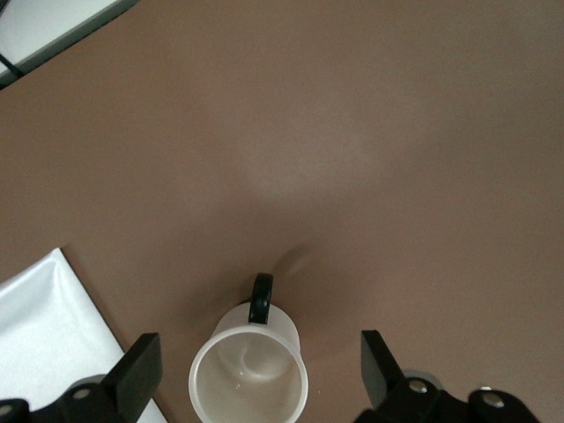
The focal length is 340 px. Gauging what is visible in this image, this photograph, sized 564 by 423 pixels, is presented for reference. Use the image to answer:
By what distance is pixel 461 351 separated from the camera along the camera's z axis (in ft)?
1.17

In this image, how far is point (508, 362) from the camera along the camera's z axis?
1.172 feet

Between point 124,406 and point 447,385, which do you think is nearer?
point 124,406

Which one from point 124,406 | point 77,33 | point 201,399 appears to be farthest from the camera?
point 77,33

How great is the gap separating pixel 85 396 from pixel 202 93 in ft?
0.98

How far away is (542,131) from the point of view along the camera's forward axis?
344 mm

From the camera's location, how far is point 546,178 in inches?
13.65

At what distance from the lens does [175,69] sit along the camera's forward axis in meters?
0.34

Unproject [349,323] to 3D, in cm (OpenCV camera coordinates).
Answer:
(6.8, 11.6, 35.6)

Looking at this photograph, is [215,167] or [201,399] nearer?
[201,399]

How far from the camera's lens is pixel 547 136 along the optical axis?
0.34 metres

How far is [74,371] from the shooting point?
0.35m

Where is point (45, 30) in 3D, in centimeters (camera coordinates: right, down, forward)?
(-23.9, -18.3, 33.8)

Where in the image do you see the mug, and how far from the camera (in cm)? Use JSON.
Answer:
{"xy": [249, 374], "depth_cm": 36.0}

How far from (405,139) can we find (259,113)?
15.1 centimetres

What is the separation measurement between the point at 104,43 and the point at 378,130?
0.29 m

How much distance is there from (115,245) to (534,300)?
44.0 centimetres

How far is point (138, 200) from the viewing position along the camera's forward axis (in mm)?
349
